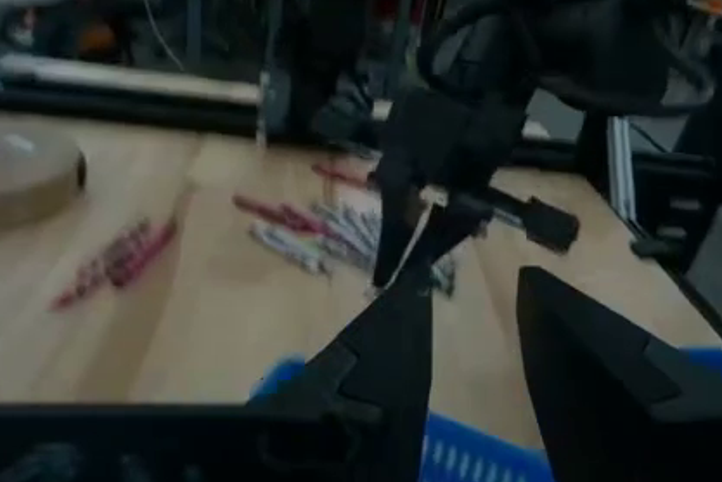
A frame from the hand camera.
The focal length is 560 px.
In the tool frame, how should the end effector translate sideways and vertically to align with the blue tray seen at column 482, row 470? Right: 1.4 centimetres; down: 16.3 centimetres
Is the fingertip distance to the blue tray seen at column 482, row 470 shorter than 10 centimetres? No
